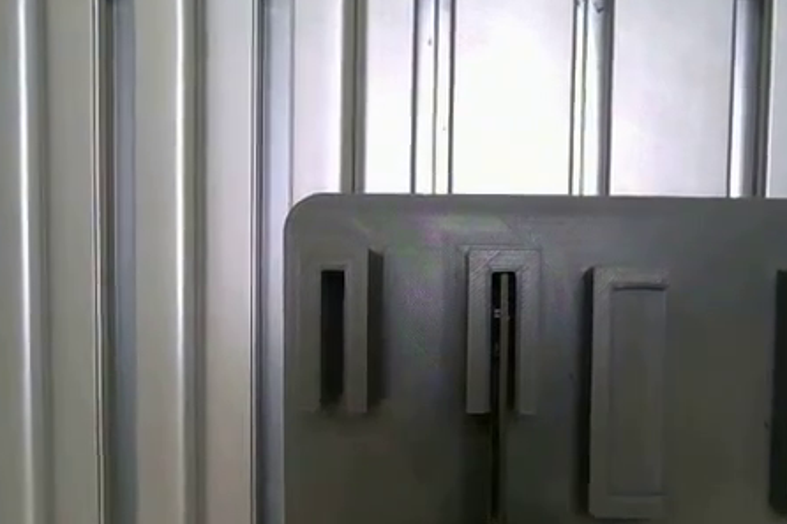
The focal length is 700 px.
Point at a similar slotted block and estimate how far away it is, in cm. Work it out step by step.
Pixel: (343, 334)
Edges: (335, 404), (339, 249)
Apparent size = √((339 − 335)² + (404 − 249)²) = 155 px
True size ≈ 3.3 cm
Depth = focal length × true size ÷ apparent size = 700 × 3.3 ÷ 155 = 14.9 cm
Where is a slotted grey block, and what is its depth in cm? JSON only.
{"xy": [502, 334], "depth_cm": 14.7}
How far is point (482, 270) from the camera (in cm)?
14.6
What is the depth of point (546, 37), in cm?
17.3
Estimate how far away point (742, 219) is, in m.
0.17
